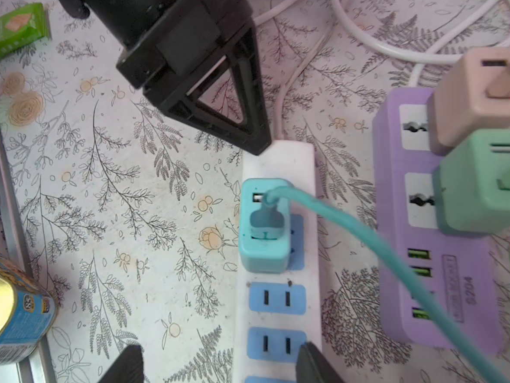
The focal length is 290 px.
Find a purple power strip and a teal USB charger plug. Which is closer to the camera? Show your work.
Purple power strip: pixel (451, 259), depth ≈ 16.8 cm
Teal USB charger plug: pixel (263, 223), depth ≈ 13.9 cm
Comparison: 13.9 < 16.8
Closer: teal USB charger plug
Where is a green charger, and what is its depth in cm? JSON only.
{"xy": [491, 178], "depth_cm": 13.6}
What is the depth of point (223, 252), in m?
0.220
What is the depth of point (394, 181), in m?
0.189
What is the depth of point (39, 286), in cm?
22.9
